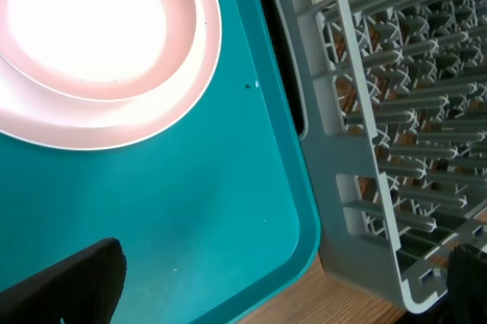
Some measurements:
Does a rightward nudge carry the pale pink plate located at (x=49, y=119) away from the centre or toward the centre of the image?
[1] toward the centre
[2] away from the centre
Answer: 1
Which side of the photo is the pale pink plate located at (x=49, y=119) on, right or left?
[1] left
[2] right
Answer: 1
